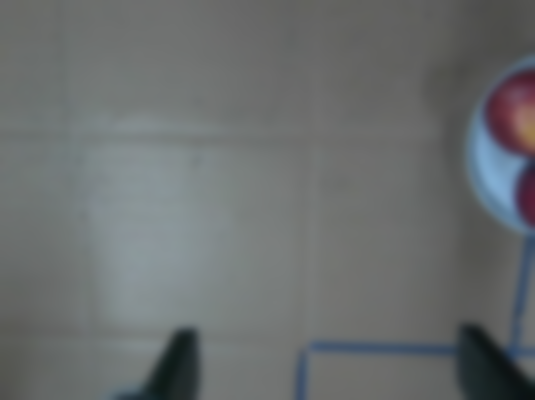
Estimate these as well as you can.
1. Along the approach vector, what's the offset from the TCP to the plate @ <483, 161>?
approximately 27.4 centimeters
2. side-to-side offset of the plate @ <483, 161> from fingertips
17.6 centimeters to the right
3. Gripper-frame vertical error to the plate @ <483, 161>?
5.4 centimeters up
